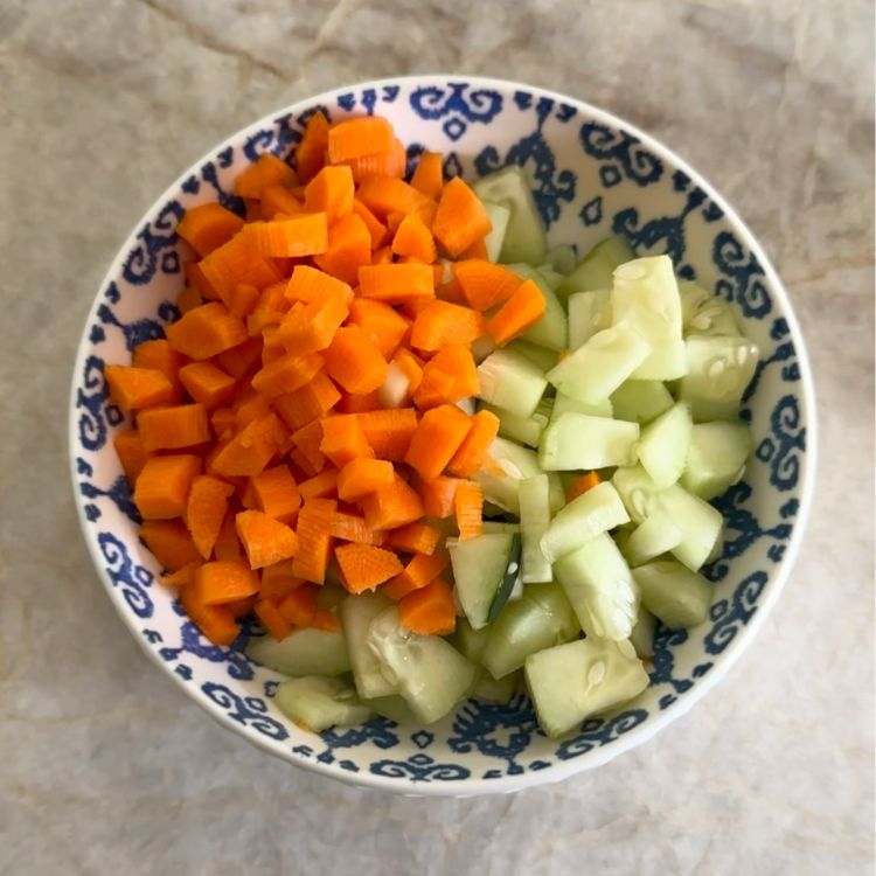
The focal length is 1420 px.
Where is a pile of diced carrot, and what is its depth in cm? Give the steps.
Location: (320, 388)
Edges: (231, 640), (390, 126)
Apparent size = √((390 − 231)² + (640 − 126)²) = 538 px
Actual size ≈ 11.8 cm
Depth = focal length × actual size ÷ apparent size = 1420 × 11.8 ÷ 538 = 31.1 cm
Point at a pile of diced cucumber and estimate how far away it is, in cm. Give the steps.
Location: (542, 547)
Edges: (435, 720), (682, 280)
Apparent size = √((682 − 435)² + (720 − 280)²) = 505 px
Actual size ≈ 11.0 cm
Depth = focal length × actual size ÷ apparent size = 1420 × 11.0 ÷ 505 = 30.9 cm
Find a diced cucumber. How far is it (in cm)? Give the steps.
Location: (652, 314)
Edges: (637, 258), (667, 380)
Apparent size = √((667 − 637)² + (380 − 258)²) = 126 px
Actual size ≈ 2.7 cm
Depth = focal length × actual size ÷ apparent size = 1420 × 2.7 ÷ 126 = 30.4 cm
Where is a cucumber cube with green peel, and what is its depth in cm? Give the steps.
Location: (582, 681)
Edges: (533, 699), (640, 660)
Apparent size = √((640 − 533)² + (699 − 660)²) = 114 px
Actual size ≈ 2.4 cm
Depth = focal length × actual size ÷ apparent size = 1420 × 2.4 ÷ 114 = 29.9 cm
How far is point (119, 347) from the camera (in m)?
0.32
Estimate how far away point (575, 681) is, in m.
0.30
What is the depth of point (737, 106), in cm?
38.0
